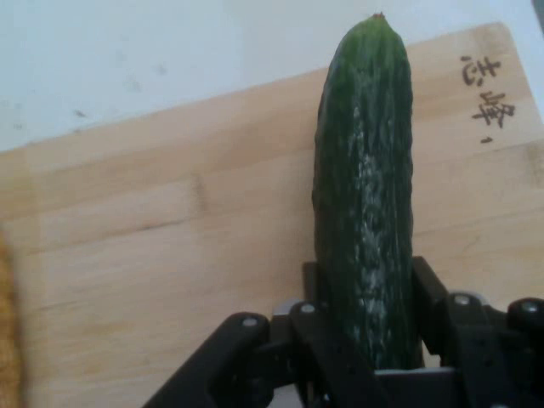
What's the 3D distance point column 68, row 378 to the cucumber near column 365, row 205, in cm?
19.2
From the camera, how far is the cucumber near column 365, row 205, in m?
0.170
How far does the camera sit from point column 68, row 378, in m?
0.270
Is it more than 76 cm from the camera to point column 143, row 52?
No
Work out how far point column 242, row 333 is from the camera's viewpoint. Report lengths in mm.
127
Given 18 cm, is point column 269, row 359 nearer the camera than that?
Yes
